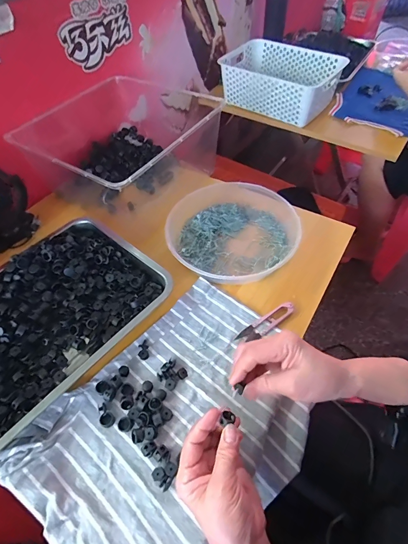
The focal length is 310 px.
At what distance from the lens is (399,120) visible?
0.851 meters

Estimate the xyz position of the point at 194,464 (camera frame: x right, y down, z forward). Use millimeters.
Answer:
(-10, 200, 325)

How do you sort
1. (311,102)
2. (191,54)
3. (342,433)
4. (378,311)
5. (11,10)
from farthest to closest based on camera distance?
(378,311) > (191,54) > (311,102) > (11,10) > (342,433)

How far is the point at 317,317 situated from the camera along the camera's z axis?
1076 mm

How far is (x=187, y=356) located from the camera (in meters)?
0.443

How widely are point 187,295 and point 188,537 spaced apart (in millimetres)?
295

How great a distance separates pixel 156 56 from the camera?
757 millimetres

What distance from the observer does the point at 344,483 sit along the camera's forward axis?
0.400m

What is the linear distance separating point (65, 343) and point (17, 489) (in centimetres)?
17.5

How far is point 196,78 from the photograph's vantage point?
912mm

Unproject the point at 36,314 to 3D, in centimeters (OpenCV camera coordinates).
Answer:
(-25.1, 6.4, 47.2)

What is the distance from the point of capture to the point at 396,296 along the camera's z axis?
108.5cm

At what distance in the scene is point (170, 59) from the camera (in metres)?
0.804

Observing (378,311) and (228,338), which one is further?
(378,311)

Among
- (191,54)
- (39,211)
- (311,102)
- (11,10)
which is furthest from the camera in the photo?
(191,54)

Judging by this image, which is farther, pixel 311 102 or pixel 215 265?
pixel 311 102

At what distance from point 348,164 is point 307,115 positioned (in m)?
0.577

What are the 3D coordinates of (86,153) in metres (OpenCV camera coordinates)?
(-0.283, -0.285, 0.759)

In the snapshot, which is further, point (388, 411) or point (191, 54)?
point (191, 54)

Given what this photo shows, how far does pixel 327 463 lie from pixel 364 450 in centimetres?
5.0

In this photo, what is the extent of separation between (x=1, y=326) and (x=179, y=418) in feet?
0.925

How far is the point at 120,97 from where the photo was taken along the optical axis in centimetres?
73.1

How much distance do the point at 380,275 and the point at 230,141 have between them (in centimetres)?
92.8
